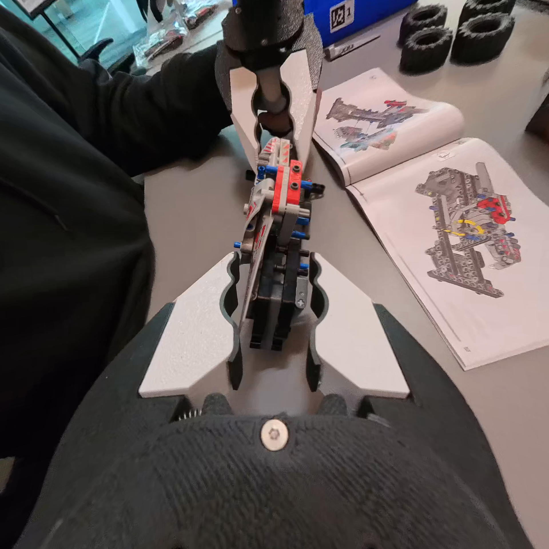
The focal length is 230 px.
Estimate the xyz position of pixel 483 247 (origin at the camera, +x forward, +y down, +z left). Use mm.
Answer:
(189, -22, -172)

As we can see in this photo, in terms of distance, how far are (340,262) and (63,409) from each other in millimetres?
269

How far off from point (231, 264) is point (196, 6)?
97.7 centimetres

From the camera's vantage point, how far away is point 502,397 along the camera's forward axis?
5.80 inches

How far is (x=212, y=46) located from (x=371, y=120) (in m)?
0.214

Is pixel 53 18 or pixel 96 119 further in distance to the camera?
pixel 53 18

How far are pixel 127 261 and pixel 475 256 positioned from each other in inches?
12.66

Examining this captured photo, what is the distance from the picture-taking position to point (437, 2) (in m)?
0.365

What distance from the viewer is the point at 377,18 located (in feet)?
1.270

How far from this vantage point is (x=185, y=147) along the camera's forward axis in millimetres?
352

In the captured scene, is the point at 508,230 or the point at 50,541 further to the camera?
the point at 508,230

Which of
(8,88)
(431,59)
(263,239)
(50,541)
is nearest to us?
(50,541)

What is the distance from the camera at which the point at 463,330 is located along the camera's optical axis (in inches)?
6.62

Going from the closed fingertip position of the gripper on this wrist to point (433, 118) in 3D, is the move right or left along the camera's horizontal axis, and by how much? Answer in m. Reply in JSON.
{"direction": "right", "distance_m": 0.163}

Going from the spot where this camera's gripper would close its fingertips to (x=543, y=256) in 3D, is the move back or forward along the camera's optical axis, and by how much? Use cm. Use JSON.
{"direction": "forward", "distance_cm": 2.2}

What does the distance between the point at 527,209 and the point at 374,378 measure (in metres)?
0.239

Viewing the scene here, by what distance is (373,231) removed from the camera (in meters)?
0.225

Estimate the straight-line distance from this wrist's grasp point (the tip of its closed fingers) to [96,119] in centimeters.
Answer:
35.7

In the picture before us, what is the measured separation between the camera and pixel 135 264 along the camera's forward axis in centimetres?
25.0

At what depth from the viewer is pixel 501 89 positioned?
0.256 meters

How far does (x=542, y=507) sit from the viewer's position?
12.4cm

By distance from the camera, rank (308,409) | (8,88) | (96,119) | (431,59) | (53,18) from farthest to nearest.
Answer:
(53,18) → (96,119) → (431,59) → (8,88) → (308,409)

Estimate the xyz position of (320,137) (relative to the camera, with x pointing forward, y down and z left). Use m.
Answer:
(0.295, -0.175, -0.058)

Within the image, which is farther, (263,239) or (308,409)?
(308,409)

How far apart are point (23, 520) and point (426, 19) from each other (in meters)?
0.730

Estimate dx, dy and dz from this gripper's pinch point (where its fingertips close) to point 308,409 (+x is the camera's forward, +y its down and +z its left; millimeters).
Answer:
(21, 116, -26)

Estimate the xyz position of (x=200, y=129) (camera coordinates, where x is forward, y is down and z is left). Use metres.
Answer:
(0.330, -0.207, 0.106)
